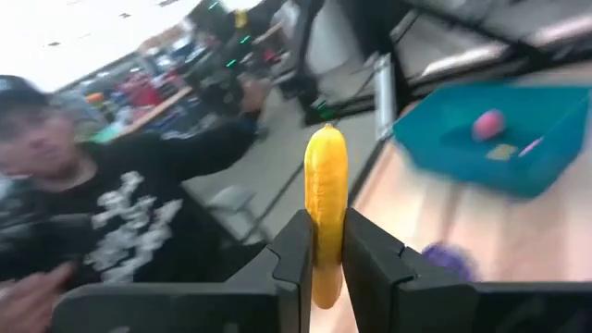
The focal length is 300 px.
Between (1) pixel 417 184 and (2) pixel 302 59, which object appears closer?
(1) pixel 417 184

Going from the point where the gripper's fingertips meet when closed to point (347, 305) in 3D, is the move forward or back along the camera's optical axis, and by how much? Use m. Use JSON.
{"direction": "forward", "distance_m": 0.202}

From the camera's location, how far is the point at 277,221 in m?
2.035

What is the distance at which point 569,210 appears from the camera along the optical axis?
271mm

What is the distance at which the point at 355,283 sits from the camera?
0.279ft

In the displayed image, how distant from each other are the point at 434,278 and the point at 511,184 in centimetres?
30.2

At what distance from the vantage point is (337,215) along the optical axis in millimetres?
91

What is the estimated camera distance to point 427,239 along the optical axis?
1.068 feet

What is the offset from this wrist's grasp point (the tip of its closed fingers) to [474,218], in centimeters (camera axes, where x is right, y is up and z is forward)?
(17.7, -3.5, 20.6)

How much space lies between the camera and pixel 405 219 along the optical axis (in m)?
0.364

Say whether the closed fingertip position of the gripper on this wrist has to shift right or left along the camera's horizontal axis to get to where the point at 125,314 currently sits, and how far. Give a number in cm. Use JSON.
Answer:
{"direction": "left", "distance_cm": 3.1}

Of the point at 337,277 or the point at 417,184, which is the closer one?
the point at 337,277

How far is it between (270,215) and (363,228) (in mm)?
2086

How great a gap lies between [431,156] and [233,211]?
692 mm

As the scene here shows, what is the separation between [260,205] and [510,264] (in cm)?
210.3

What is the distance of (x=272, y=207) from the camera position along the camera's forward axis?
2.217 meters

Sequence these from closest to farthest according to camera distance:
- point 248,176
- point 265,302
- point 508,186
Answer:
1. point 265,302
2. point 508,186
3. point 248,176

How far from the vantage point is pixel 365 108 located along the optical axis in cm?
66.5

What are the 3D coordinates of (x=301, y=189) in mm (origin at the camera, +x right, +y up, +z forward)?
(34, -155, 2213)

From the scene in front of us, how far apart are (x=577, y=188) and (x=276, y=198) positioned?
2.055 m

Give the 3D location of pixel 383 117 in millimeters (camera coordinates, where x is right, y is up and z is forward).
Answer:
(160, 94, 552)

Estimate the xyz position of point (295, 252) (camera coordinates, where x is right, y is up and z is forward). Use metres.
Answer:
(0.000, -0.020, 0.072)

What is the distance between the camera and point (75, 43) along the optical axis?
317.5 cm

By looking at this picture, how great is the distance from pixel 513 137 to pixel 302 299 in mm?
422

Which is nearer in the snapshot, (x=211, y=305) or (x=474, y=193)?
(x=211, y=305)

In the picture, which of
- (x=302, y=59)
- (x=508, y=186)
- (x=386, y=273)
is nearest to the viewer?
(x=386, y=273)

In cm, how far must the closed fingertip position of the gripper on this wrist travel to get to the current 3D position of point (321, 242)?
1.7
